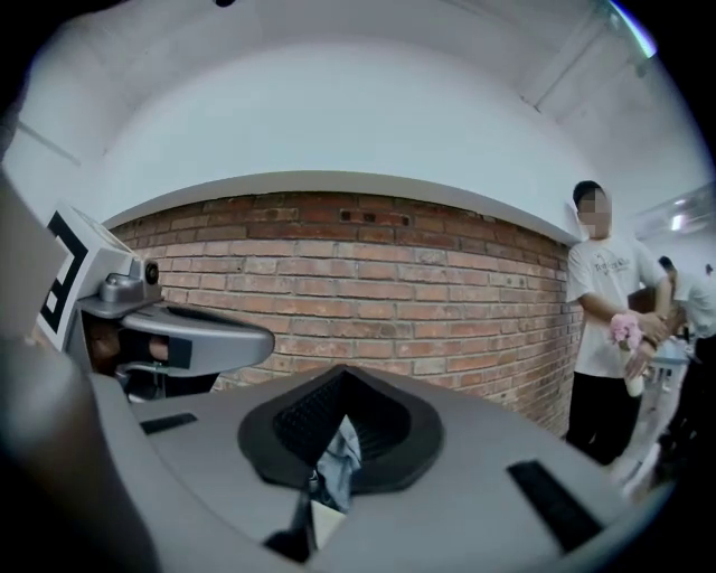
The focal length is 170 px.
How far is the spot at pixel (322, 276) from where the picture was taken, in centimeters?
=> 48.6
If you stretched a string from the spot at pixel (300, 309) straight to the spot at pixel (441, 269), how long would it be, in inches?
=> 17.7
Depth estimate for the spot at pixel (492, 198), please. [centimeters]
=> 38.7
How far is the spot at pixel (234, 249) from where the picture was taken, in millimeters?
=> 478
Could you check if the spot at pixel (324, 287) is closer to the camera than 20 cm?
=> no
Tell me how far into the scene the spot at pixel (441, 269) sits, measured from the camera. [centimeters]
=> 50.0
